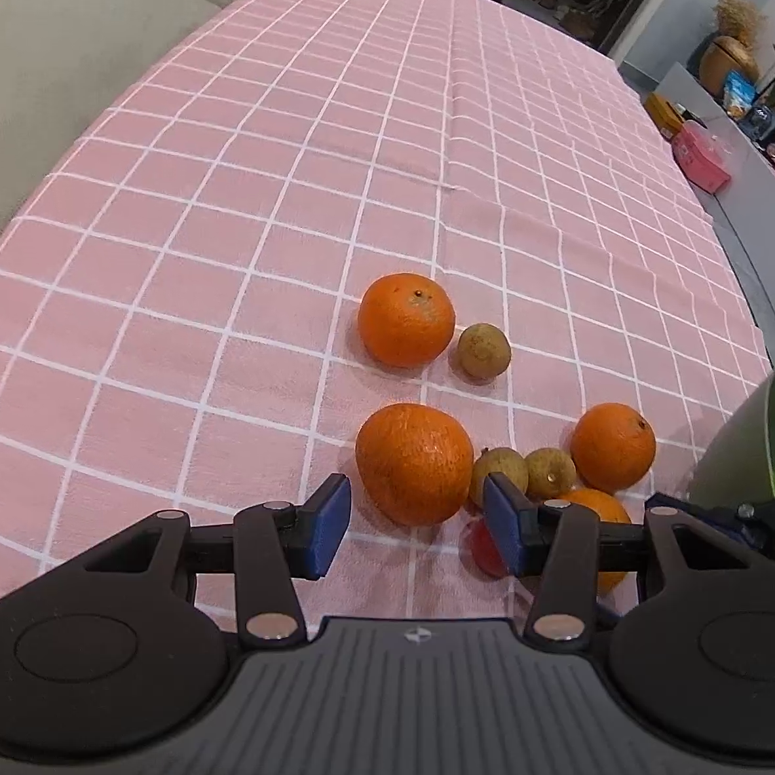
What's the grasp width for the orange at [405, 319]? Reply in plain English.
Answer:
Width-wise, the orange at [405, 319] comes in at 42 millimeters.
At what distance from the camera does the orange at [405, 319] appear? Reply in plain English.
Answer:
Measured from the camera, the orange at [405, 319] is 203 millimeters away.
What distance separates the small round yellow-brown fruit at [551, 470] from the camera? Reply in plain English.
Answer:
The camera sees the small round yellow-brown fruit at [551, 470] at a depth of 205 millimeters.
